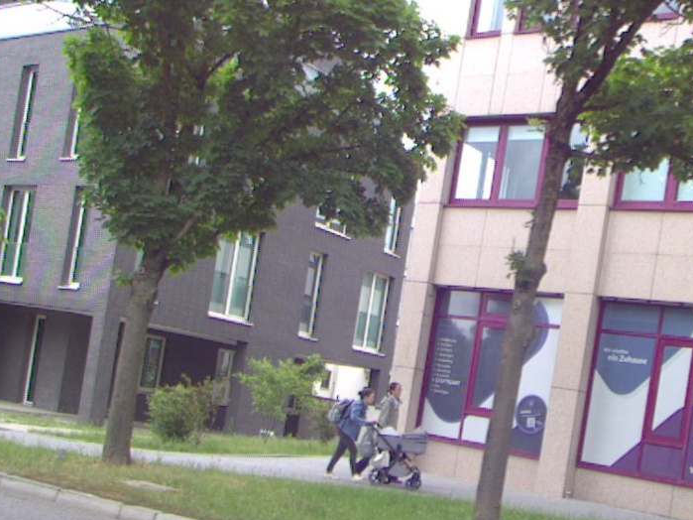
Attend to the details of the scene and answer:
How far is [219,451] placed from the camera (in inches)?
754

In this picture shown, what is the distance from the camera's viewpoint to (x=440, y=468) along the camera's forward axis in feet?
63.0

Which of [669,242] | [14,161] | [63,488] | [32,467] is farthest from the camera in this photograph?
[14,161]

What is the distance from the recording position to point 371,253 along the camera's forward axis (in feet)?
113

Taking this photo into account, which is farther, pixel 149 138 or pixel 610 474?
pixel 610 474

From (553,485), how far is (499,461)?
761 centimetres

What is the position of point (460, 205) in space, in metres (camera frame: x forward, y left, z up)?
(19.83, -2.32, 1.03)

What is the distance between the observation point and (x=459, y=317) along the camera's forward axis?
19664 millimetres

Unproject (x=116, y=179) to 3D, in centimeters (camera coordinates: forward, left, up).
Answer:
(1344, 292, 95)

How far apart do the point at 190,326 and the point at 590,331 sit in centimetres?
1431

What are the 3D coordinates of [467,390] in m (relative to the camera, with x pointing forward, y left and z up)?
(19.15, -2.41, -2.46)

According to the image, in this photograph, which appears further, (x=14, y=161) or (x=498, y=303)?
(x=14, y=161)

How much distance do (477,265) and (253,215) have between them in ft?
20.1

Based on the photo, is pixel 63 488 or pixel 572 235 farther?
pixel 572 235

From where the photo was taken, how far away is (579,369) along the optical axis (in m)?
17.2

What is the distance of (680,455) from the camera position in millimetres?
16007

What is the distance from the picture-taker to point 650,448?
16356mm

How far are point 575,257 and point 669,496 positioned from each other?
14.7 ft

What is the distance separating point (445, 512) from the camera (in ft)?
38.1

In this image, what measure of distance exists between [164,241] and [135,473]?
9.65 ft

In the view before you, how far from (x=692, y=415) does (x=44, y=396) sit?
20.6 m

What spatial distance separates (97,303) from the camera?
2693cm

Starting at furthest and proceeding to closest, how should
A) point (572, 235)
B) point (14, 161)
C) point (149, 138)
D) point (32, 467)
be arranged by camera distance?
point (14, 161) > point (572, 235) > point (149, 138) > point (32, 467)
